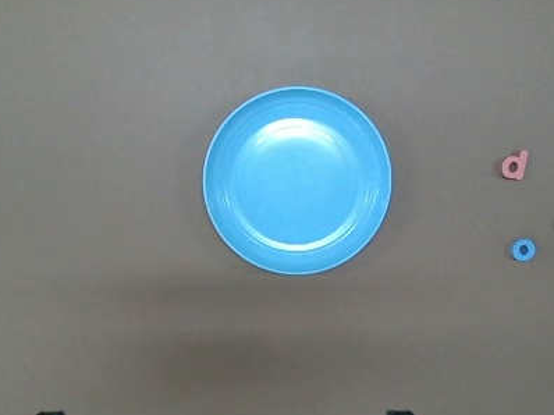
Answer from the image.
I'd like to know the width of the blue plate.
Around 19.8 cm, I'd say.
